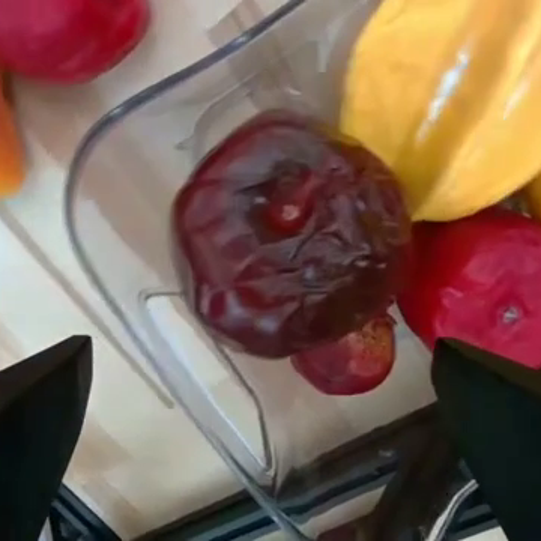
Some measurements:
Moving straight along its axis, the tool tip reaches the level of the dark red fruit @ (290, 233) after 3.1 centimeters.
